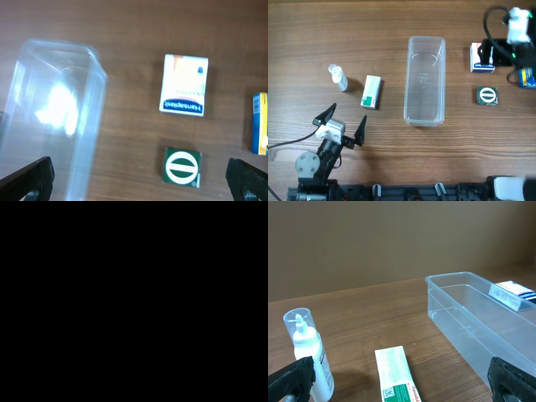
* **the green box at [182, 166] z-depth:** 0.321 meters
* **the point at [100, 151] depth estimate:** 0.372 meters
* **depth of the point at [126, 150]:** 0.366 meters
* **the point at [17, 145] observed depth:** 0.398 meters
